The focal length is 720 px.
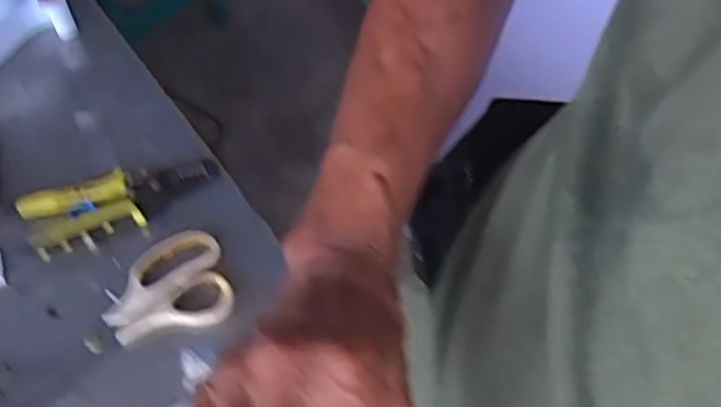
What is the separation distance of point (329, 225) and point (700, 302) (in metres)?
0.166

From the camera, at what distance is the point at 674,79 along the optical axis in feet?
0.792

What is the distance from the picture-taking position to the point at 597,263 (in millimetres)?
294

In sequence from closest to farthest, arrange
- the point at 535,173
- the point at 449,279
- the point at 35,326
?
the point at 535,173, the point at 449,279, the point at 35,326

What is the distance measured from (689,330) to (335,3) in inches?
66.43

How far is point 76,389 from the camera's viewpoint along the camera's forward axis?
0.522 metres

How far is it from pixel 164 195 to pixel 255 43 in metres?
1.188

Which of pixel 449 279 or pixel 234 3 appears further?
pixel 234 3

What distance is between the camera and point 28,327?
55.0 centimetres

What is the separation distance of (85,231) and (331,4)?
1.375 m

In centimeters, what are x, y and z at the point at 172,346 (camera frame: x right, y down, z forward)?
(-14.2, 10.8, 54.0)

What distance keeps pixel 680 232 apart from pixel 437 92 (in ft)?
0.553

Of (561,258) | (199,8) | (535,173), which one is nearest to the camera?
(561,258)

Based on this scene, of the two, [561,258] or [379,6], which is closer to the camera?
[561,258]

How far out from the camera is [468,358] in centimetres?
34.7

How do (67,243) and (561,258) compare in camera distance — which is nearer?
(561,258)

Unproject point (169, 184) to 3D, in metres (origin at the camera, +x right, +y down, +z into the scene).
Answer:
(-0.166, -0.017, 0.624)

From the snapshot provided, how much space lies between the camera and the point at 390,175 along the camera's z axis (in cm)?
35.4

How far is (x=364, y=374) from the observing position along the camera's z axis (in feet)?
0.847

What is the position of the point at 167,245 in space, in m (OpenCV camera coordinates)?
(-0.156, 0.034, 0.579)

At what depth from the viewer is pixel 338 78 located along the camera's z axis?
170.6cm

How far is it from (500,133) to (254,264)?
0.224 m

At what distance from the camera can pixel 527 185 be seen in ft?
1.132
